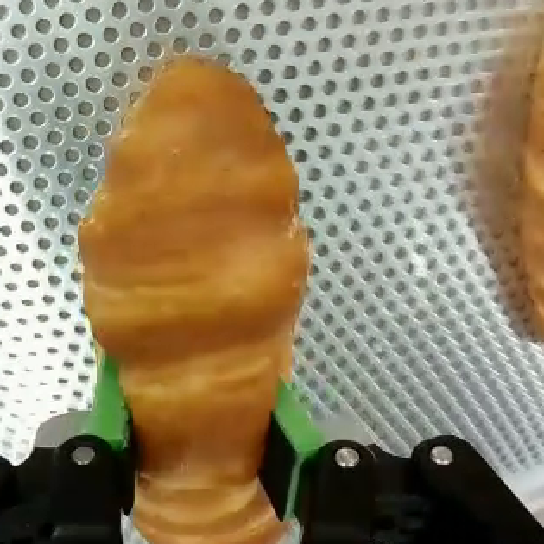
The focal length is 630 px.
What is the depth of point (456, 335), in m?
0.232
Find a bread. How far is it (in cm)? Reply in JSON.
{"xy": [194, 240], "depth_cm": 11.4}
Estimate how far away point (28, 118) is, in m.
0.193
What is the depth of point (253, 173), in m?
0.116
